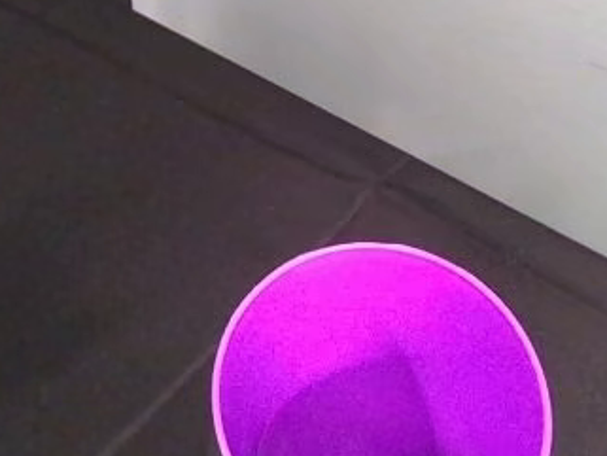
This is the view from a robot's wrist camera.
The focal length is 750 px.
| depth of the spot at pixel (411, 445) | 184 millimetres. |
| distance camera to the spot at pixel (63, 210) | 413 millimetres. |
| the spot at pixel (288, 35) depth | 861 millimetres. |
| estimated depth of the spot at pixel (541, 439) | 139 millimetres. |
